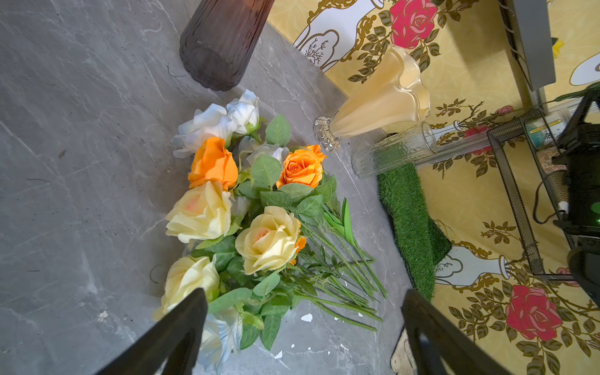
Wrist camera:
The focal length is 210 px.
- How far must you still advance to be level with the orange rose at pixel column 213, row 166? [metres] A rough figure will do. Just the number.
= 0.17
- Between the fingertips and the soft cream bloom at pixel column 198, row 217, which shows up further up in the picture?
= the soft cream bloom at pixel column 198, row 217
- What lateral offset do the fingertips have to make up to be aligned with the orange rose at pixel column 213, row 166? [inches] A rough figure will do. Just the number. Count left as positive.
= +4
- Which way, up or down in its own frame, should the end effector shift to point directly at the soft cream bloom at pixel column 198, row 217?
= down
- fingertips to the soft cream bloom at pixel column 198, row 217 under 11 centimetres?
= nope
